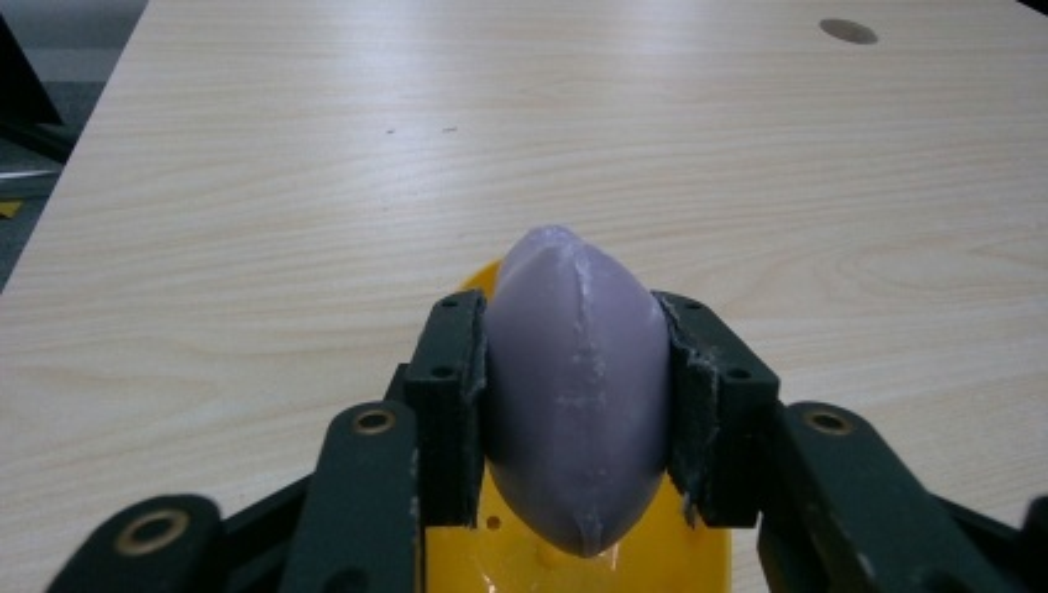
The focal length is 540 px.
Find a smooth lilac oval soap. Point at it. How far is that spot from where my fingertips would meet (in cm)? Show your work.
Where the fingertips would meet: at (570, 332), depth ≈ 11.4 cm
Smooth lilac oval soap: at (577, 406), depth ≈ 7.7 cm
Forward = object depth - fingertip depth = 7.7 - 11.4 = -3.7 cm
Right of the fingertips ≈ -0.2 cm
Down from the fingertips ≈ 0.8 cm
Total distance = √(forward² + right² + down²) = √((-3.7)² + (-0.2)² + 0.8²) = 3.8 cm
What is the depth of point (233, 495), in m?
0.169
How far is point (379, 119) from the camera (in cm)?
31.3
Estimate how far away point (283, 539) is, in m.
0.066
